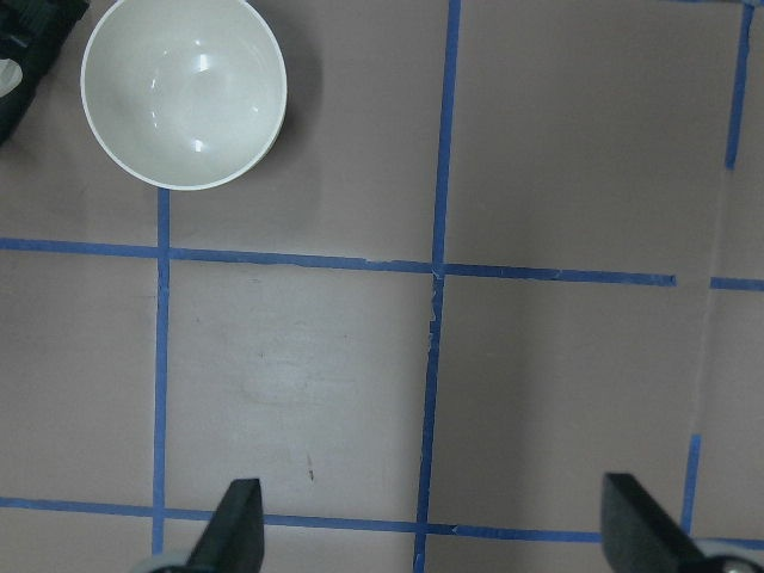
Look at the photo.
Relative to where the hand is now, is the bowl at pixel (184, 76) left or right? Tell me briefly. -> From what I can see, left.
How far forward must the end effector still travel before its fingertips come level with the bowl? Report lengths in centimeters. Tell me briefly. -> Close to 33.0 centimetres.
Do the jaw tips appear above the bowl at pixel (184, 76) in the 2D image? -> No.
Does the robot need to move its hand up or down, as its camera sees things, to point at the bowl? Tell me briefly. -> Up, toward the bowl.
